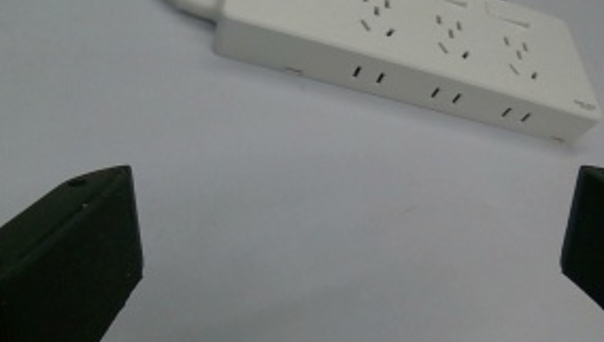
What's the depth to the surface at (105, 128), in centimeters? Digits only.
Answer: 19.2
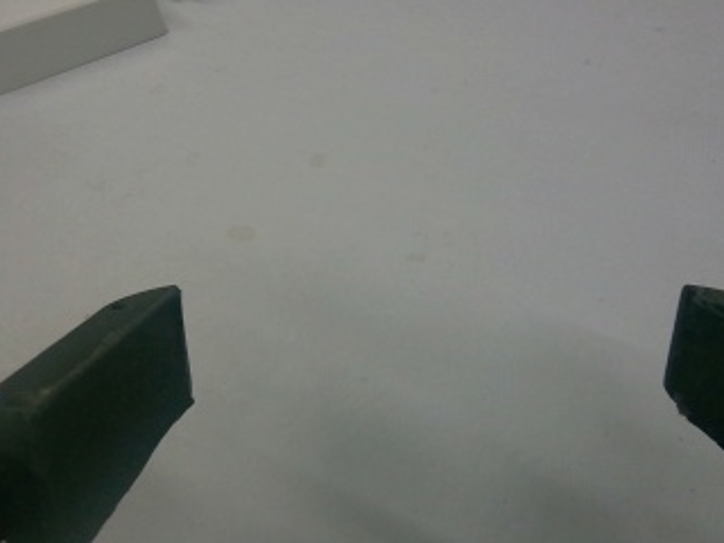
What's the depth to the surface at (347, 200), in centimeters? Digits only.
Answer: 17.2
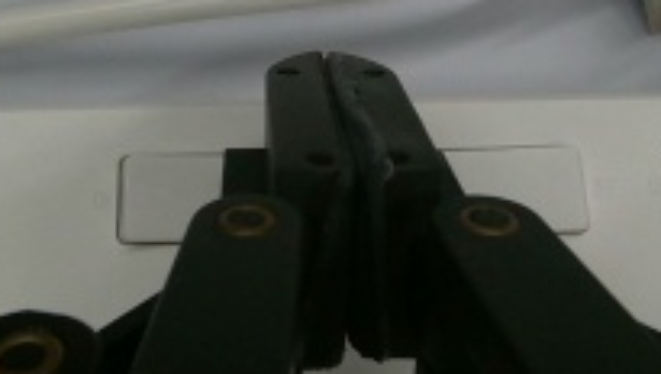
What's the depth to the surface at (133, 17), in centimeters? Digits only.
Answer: 12.3
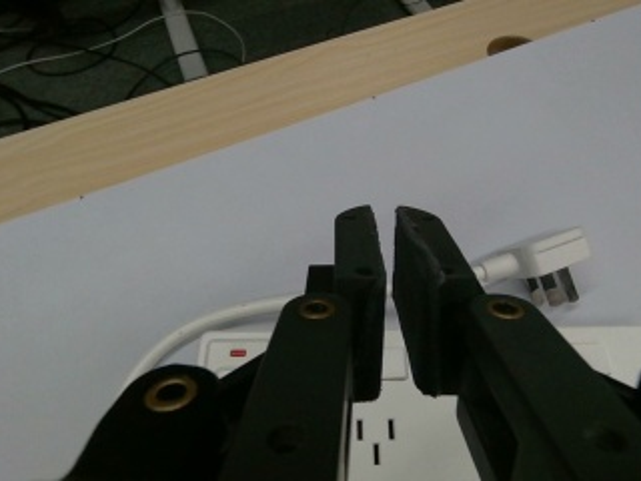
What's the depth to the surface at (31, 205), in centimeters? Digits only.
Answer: 30.5
